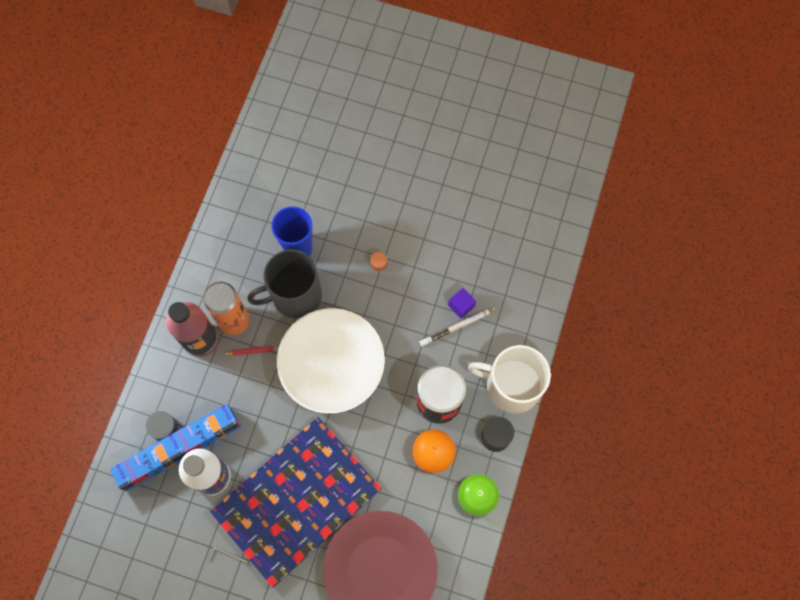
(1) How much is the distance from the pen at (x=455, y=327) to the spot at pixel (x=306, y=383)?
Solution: They're about 0.9 ft apart.
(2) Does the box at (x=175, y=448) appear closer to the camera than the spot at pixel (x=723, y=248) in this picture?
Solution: yep
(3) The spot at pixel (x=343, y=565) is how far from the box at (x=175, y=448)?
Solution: Best guess: 1.1 ft.
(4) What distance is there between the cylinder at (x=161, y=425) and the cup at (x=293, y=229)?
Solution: It's about 1.3 ft.
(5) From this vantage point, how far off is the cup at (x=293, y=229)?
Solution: Roughly 5.2 ft.
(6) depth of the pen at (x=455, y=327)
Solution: Its depth is about 5.1 ft.
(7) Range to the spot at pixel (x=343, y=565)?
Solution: The camera is 4.7 ft from the spot at pixel (x=343, y=565).
